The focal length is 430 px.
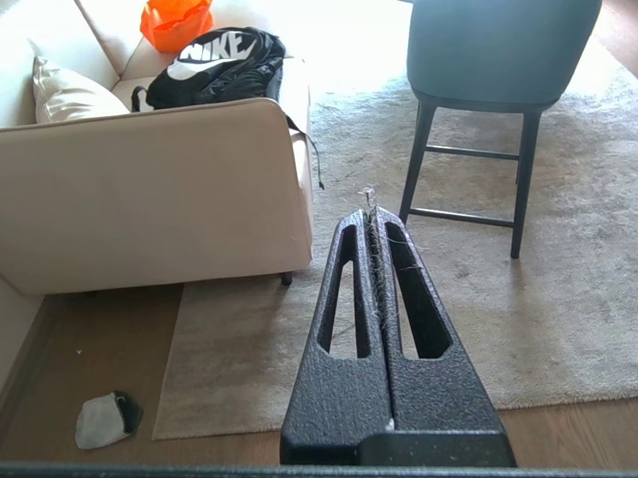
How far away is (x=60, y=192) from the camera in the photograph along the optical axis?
0.967 m

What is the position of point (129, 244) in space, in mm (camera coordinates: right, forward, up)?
(-480, 1101, -15)

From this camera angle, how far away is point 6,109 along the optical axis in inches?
40.90

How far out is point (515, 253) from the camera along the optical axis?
1311mm

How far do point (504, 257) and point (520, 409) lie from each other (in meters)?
0.481

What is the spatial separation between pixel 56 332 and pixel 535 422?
1.383 metres

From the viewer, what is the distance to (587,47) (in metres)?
2.121

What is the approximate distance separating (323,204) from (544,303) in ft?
2.614

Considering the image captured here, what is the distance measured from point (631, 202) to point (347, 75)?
1393 millimetres

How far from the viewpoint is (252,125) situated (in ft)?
2.832

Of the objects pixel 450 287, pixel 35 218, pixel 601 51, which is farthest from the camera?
pixel 601 51

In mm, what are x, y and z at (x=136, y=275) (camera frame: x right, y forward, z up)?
(-502, 1194, -103)

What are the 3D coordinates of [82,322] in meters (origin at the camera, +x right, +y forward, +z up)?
(-0.737, 1.352, -0.261)

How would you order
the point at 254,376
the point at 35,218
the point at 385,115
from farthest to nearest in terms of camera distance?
the point at 385,115 → the point at 254,376 → the point at 35,218

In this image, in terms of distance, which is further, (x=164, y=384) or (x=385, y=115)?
(x=385, y=115)

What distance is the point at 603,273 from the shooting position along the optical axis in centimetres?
124.9

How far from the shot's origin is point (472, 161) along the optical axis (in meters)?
1.643

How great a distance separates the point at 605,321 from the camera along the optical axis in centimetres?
115.0

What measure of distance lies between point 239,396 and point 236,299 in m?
0.310

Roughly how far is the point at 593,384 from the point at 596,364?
0.195 feet

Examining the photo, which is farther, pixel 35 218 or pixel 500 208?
pixel 500 208

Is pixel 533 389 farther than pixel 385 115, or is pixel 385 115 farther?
pixel 385 115

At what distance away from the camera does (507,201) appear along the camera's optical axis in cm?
148.3
